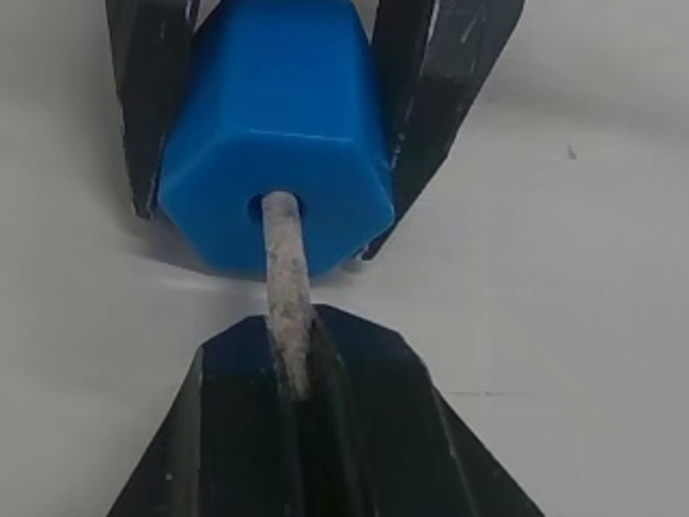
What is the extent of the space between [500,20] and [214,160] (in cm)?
4.0

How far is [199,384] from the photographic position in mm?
74

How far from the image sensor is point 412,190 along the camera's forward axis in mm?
113

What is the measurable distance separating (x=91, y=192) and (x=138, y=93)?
0.02 m

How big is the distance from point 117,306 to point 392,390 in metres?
0.05

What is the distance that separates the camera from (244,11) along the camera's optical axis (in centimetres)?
11.6

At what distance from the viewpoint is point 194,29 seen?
114 millimetres

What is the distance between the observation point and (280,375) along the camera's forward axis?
0.08 meters

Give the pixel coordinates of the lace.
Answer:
(285, 274)

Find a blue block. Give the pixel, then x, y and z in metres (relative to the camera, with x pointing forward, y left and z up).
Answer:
(272,134), at (0.101, 0.009, 0.015)

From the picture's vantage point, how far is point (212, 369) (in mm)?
76

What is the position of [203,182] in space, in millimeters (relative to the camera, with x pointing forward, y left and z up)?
(104, 18, 9)

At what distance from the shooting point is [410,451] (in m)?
0.07

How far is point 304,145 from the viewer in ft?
0.34

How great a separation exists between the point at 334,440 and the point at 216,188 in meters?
0.04

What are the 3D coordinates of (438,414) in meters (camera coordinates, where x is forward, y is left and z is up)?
(0.072, -0.008, -0.013)
